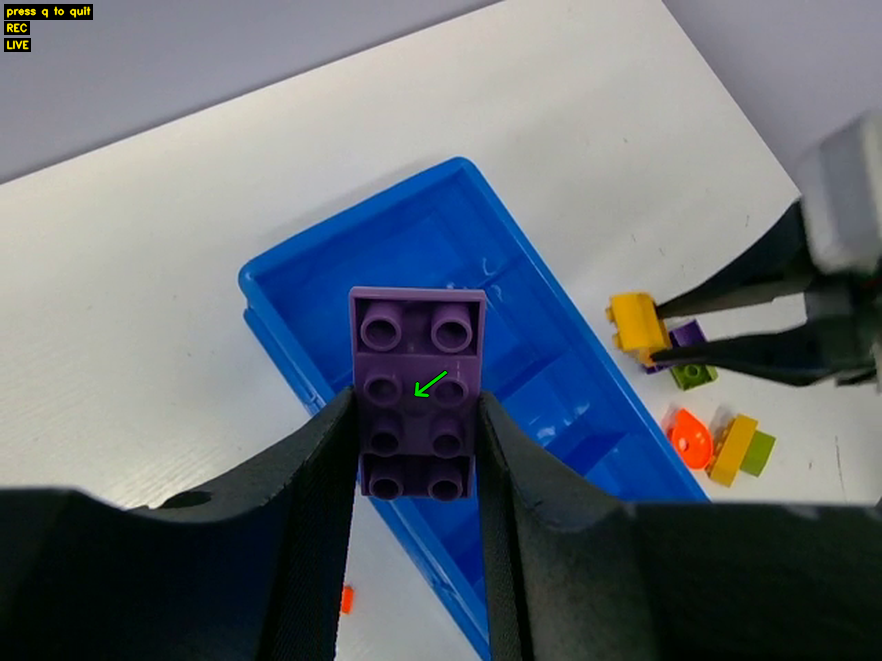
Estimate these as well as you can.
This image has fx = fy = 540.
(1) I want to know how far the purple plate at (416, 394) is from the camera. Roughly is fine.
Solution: 0.14 m, roughly.
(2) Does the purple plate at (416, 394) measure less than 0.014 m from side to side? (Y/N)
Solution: N
